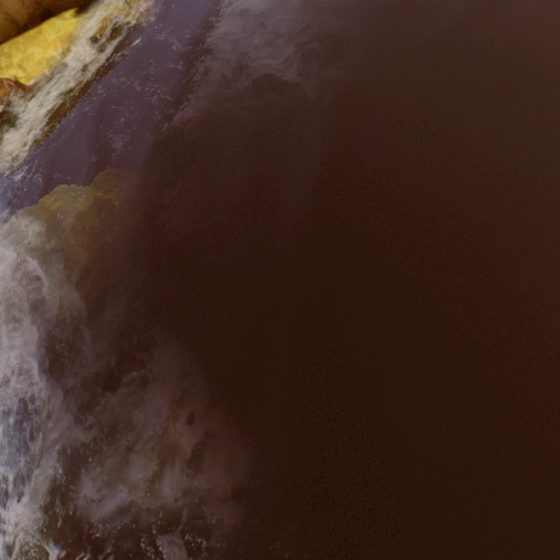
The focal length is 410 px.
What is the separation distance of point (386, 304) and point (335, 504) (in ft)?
4.57

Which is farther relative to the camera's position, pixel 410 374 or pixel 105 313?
pixel 105 313

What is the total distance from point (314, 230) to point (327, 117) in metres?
1.25

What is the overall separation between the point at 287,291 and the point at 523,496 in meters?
1.96

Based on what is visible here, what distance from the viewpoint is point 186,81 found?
17.1 ft

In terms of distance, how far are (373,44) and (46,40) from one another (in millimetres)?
4338

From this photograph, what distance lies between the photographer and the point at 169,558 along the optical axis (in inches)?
107

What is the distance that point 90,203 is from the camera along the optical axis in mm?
4088

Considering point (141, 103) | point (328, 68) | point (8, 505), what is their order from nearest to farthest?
1. point (8, 505)
2. point (328, 68)
3. point (141, 103)

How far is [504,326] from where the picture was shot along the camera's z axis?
2802 mm

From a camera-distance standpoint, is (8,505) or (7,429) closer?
(8,505)

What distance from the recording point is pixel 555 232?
9.54 feet

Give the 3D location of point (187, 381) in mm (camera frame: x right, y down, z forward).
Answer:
(-764, 820, 3284)

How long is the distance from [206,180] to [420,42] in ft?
7.86

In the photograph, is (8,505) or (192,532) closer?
(192,532)

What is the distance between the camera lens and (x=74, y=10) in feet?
17.6

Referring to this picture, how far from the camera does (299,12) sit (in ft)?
15.9

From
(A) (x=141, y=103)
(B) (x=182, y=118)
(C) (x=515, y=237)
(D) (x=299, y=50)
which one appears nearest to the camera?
(C) (x=515, y=237)

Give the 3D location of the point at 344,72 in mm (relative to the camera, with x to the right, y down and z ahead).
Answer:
(622, -2101, 4197)

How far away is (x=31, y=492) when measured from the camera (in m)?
3.15

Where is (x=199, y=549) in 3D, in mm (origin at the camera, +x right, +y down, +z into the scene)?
(-557, 1808, 2753)

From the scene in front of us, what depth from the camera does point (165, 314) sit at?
3780 millimetres

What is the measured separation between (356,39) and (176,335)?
353 cm
